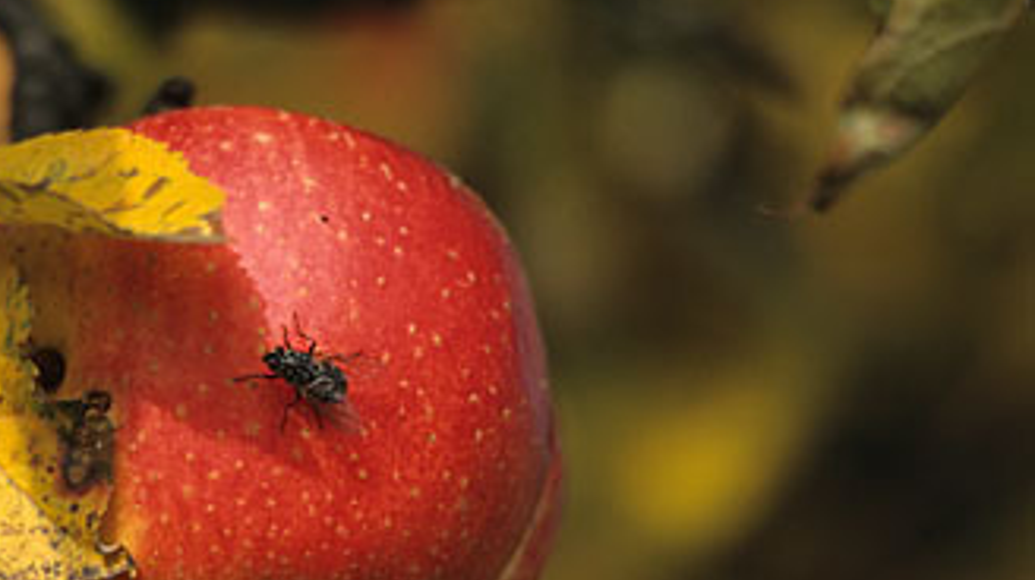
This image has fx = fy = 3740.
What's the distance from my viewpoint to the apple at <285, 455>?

roughly 37.3 cm

